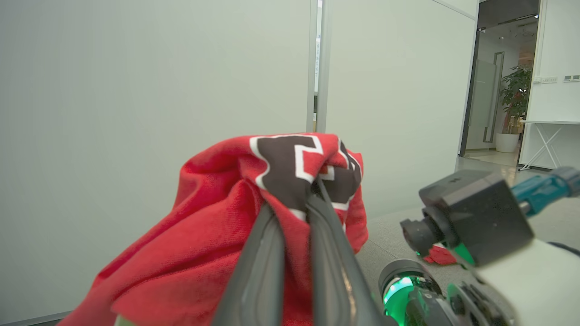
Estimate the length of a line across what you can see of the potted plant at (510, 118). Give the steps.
True size ≈ 154.1 cm
Opposite edges: (505, 152), (518, 66)
Size in the image = sqrt((518 - 505)^2 + (152 - 66)^2) = 87 px
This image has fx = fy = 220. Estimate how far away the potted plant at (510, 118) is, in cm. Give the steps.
Depth = focal length * true size / size in the image = 220 * 154.1 / 87 = 389.7 cm
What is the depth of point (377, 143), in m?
1.004
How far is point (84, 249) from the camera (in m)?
0.604
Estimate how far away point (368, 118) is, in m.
0.956
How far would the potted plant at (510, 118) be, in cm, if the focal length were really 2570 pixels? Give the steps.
Depth = focal length * true size / size in the image = 2570 * 154.1 / 87 = 4552.1 cm
